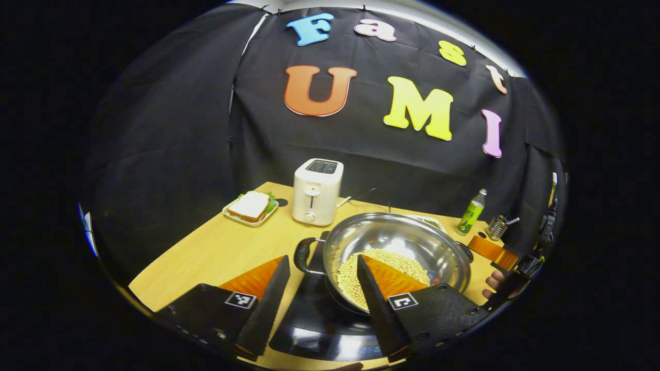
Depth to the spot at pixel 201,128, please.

51.9 centimetres

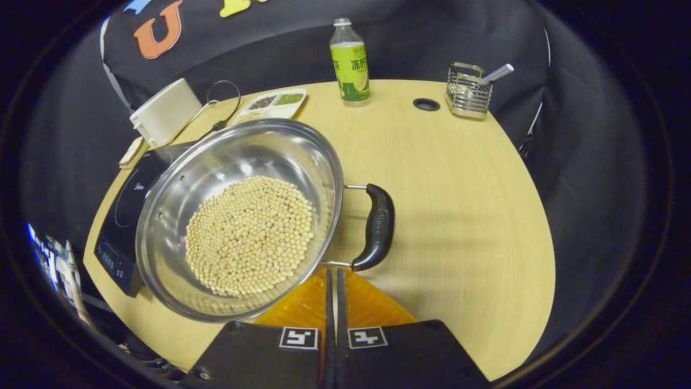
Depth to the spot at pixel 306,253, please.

20.1 centimetres

